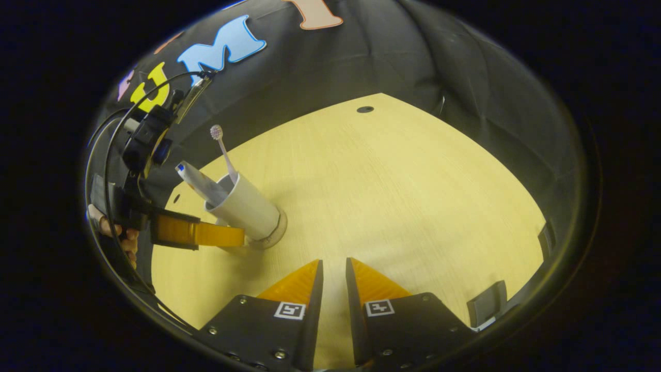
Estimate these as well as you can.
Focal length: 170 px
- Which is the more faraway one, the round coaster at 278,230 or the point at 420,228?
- It would be the round coaster at 278,230.
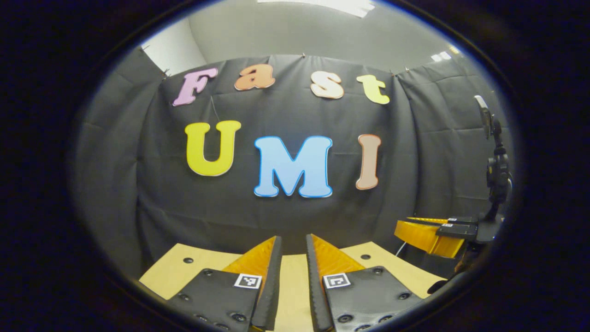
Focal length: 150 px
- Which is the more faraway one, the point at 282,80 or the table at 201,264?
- It would be the point at 282,80.
